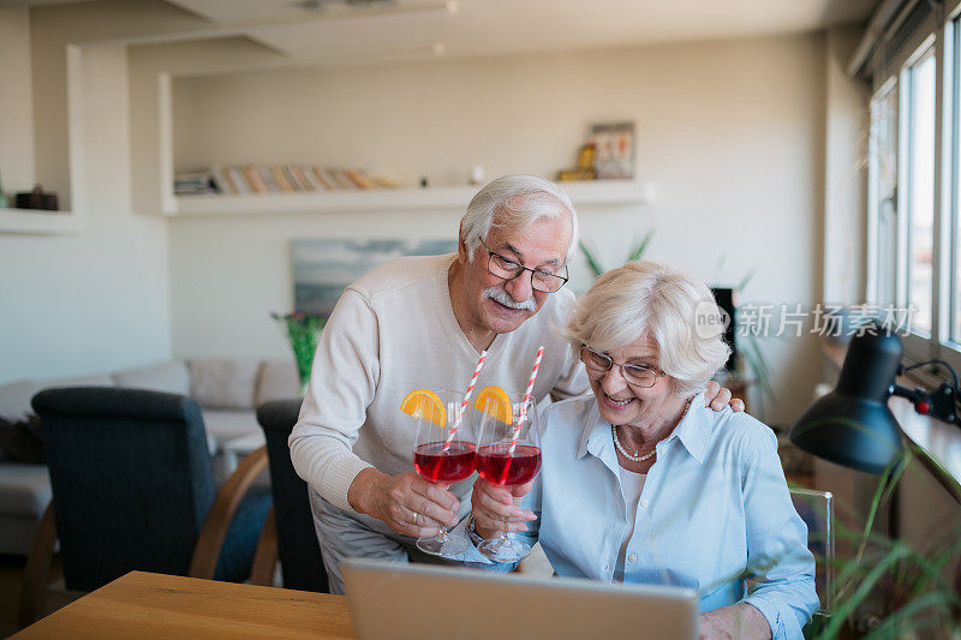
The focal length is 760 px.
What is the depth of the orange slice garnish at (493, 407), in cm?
112.7
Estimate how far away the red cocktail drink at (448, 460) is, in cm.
116.3
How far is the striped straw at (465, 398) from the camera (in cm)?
111.6
